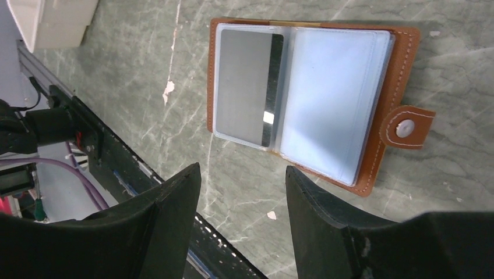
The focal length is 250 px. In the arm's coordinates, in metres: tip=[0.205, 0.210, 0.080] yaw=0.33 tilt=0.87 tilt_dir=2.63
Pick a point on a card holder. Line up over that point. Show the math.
Card holder: at (330, 130)
Where the gripper would land: (290, 147)
Offset right in the picture ~ 0.031 m
Offset up in the picture ~ 0.018 m
Picture right, in the arm's axes = (cos(yaw), sin(yaw)) = (cos(0.33), sin(0.33)) = (0.946, 0.324)
Picture up, in the arm's axes = (-sin(yaw), cos(yaw)) = (-0.324, 0.946)
Move = offset right * picture right + offset up * picture up = 0.031 * (0.946, 0.324) + 0.018 * (-0.324, 0.946) = (0.023, 0.027) m
Goal = tip + move = (0.205, 0.210) + (0.023, 0.027) = (0.228, 0.237) m
Length of the move = sqrt(0.023**2 + 0.027**2) = 0.035 m
Lined up already (within 0.02 m)? 0.035 >= 0.02, so no
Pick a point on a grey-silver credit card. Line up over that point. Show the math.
Grey-silver credit card: at (251, 49)
Where the gripper would land: (290, 147)
Offset right in the picture ~ -0.035 m
Offset up in the picture ~ 0.072 m
Picture right, in the arm's axes = (cos(yaw), sin(yaw)) = (cos(0.33), sin(0.33)) = (0.946, 0.324)
Picture up, in the arm's axes = (-sin(yaw), cos(yaw)) = (-0.324, 0.946)
Move = offset right * picture right + offset up * picture up = -0.035 * (0.946, 0.324) + 0.072 * (-0.324, 0.946) = (-0.056, 0.057) m
Goal = tip + move = (0.205, 0.210) + (-0.056, 0.057) = (0.149, 0.267) m
Length of the move = sqrt((-0.056)**2 + 0.057**2) = 0.080 m
Lined up already (within 0.02 m)? 0.080 >= 0.02, so no
